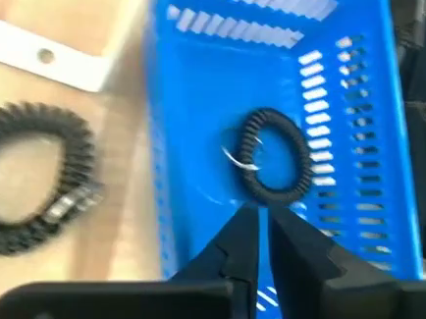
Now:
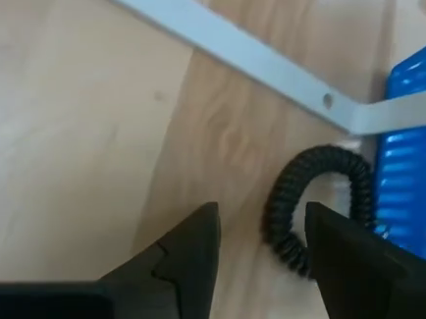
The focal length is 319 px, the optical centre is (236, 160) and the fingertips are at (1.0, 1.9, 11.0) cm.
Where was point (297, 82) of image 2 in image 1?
out of view
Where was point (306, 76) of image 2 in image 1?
[14, 29]
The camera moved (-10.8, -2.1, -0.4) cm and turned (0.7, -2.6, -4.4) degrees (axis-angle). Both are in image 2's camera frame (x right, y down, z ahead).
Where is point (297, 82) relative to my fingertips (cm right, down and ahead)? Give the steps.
Same point in image 1: out of view, so can't triangulate
Depth ≈ 13.0 cm
Right of the camera = (x - centre x) * depth / focal length = (297 - 236) * 13.0 / 319 = 2.5 cm
Down from the camera = (y - centre y) * depth / focal length = (82 - 160) * 13.0 / 319 = -3.2 cm
From the fingertips = (right, down, depth) - fingertips = (2.5, -3.2, 13.0) - (1.0, 1.9, 11.0) = (1.5, -5.1, 2.0) cm
Between the fingers? no
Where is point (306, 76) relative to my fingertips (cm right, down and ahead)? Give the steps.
Same point in image 1: (14, 29)
Lens distortion: small
Corrected for the turn = (14, 29) rotated by (-0.7, 2.6, 4.4) degrees = (46, 22)
Parallax in x = 46 - 306 = -260 px
Pixels from centre = 46 - 236 = -190 px
Depth = (focal length * move right - pixels from centre * move ahead) / parallax = (319 * (-10.8) - (-190) * (-0.4)) / (-260) = (-3445.2 - 76) / (-260) = -3521.2 / (-260) = 13.5 cm
Right of the camera = (x - centre x) * depth / focal length = (306 - 236) * 13.5 / 319 = 3.0 cm
Down from the camera = (y - centre y) * depth / focal length = (76 - 160) * 13.5 / 319 = -3.6 cm
From the fingertips = (right, down, depth) - fingertips = (3.0, -3.6, 13.5) - (1.0, 1.9, 11.0) = (2.0, -5.5, 2.5) cm
Between the fingers? no
